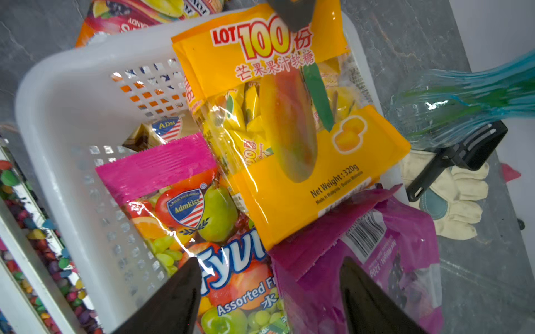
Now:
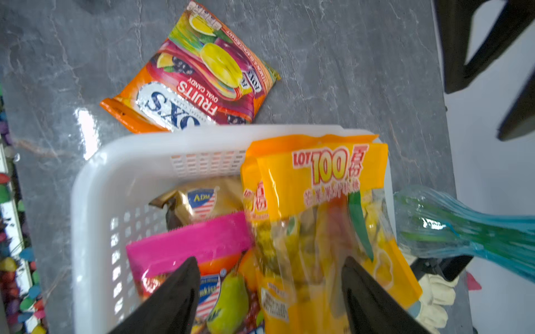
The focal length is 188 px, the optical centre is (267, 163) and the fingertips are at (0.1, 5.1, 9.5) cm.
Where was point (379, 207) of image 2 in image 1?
[349, 77]
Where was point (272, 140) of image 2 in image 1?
[192, 30]
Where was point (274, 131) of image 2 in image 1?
[195, 22]
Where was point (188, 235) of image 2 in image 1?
[156, 156]
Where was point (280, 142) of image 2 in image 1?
[200, 28]
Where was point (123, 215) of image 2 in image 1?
[88, 147]
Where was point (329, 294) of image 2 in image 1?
[284, 163]
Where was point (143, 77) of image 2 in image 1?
[85, 32]
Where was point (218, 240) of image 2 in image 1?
[189, 158]
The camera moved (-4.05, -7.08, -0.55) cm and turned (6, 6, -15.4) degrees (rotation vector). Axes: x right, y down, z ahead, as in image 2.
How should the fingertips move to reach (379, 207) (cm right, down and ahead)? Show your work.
Match in image 1: (349, 77)
Lens distortion: small, but non-square pixels can throw off triangulation
Estimated depth ≈ 17.0 cm
Right of the camera ≈ 10.1 cm
Down from the camera ≈ 3.7 cm
From the fingertips = (right, down, depth) − fingertips = (10.1, 3.7, 17.0) − (0.1, 5.1, 9.5) = (10.0, -1.4, 7.5) cm
If I closed now, would that point be between the fingertips? no
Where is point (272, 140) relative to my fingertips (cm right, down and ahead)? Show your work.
Match in image 1: (192, 30)
Lens distortion: small
With the camera's turn undone = (192, 30) rotated by (-6, -6, 15.4) degrees = (210, 37)
Disparity in y = 37 − 140 = -103 px
Pixels from centre = 37 − 163 = -126 px
Depth = (focal length × move down − pixels from centre × move ahead) ÷ disparity = (188 × (-7.08) − (-126) × (-0.55)) ÷ (-103) = (-1331.04 − 69.3) ÷ (-103) = -1400.34 ÷ (-103) = 13.6 cm
Right of the camera ≈ 0.4 cm
Down from the camera ≈ -1.5 cm
From the fingertips = (right, down, depth) − fingertips = (0.4, -1.5, 13.6) − (0.1, 5.1, 9.5) = (0.3, -6.6, 4.1) cm
If I closed now, would that point be between the fingertips? no
